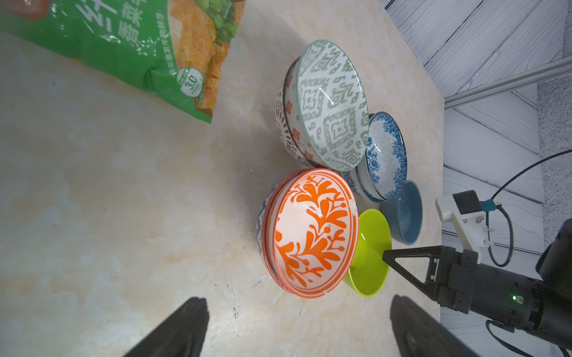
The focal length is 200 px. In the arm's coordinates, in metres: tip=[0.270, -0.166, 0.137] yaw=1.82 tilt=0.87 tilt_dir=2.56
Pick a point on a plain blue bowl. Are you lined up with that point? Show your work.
Plain blue bowl: at (405, 213)
Where the gripper would land if lowered straight down: (205, 252)
Gap right in the image ≈ 0.388 m
Gap up in the image ≈ 0.023 m
Image right, in the arm's axes = (cos(yaw), sin(yaw)) = (cos(1.82), sin(1.82)) = (-0.247, 0.969)
Image up, in the arm's axes = (-sin(yaw), cos(yaw)) = (-0.969, -0.247)
Move = gap right * image right + gap up * image up = 0.388 * (-0.247, 0.969) + 0.023 * (-0.969, -0.247) = (-0.118, 0.370) m
New position = tip + move = (0.270, -0.166) + (-0.118, 0.370) = (0.152, 0.204) m
Length of the move = sqrt((-0.118)^2 + 0.370^2) = 0.388 m
Lined up (within 0.02 m)? 0.388 >= 0.02, so no
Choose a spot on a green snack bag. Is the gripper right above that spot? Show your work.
Green snack bag: at (139, 46)
Where the gripper would land if lowered straight down: (205, 252)
Gap right in the image ≈ -0.058 m
Gap up in the image ≈ 0.144 m
Image right, in the arm's axes = (cos(yaw), sin(yaw)) = (cos(1.82), sin(1.82)) = (-0.247, 0.969)
Image up, in the arm's axes = (-sin(yaw), cos(yaw)) = (-0.969, -0.247)
Move = gap right * image right + gap up * image up = -0.058 * (-0.247, 0.969) + 0.144 * (-0.969, -0.247) = (-0.125, -0.092) m
New position = tip + move = (0.270, -0.166) + (-0.125, -0.092) = (0.145, -0.258) m
Length of the move = sqrt((-0.125)^2 + (-0.092)^2) = 0.155 m
Lined up (within 0.02 m)? 0.155 >= 0.02, so no
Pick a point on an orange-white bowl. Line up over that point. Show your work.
Orange-white bowl: at (312, 231)
Where the gripper would land if lowered straight down: (205, 252)
Gap right in the image ≈ 0.106 m
Gap up in the image ≈ 0.012 m
Image right, in the arm's axes = (cos(yaw), sin(yaw)) = (cos(1.82), sin(1.82)) = (-0.247, 0.969)
Image up, in the arm's axes = (-sin(yaw), cos(yaw)) = (-0.969, -0.247)
Move = gap right * image right + gap up * image up = 0.106 * (-0.247, 0.969) + 0.012 * (-0.969, -0.247) = (-0.038, 0.100) m
New position = tip + move = (0.270, -0.166) + (-0.038, 0.100) = (0.232, -0.066) m
Length of the move = sqrt((-0.038)^2 + 0.100^2) = 0.107 m
Lined up before the move (within 0.02 m)? 0.107 >= 0.02, so no
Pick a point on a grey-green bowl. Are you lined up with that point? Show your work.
Grey-green bowl: at (332, 105)
Where the gripper would land if lowered straight down: (205, 252)
Gap right in the image ≈ 0.134 m
Gap up in the image ≈ 0.158 m
Image right, in the arm's axes = (cos(yaw), sin(yaw)) = (cos(1.82), sin(1.82)) = (-0.247, 0.969)
Image up, in the arm's axes = (-sin(yaw), cos(yaw)) = (-0.969, -0.247)
Move = gap right * image right + gap up * image up = 0.134 * (-0.247, 0.969) + 0.158 * (-0.969, -0.247) = (-0.186, 0.091) m
New position = tip + move = (0.270, -0.166) + (-0.186, 0.091) = (0.084, -0.075) m
Length of the move = sqrt((-0.186)^2 + 0.091^2) = 0.207 m
Lined up (within 0.02 m)? 0.207 >= 0.02, so no
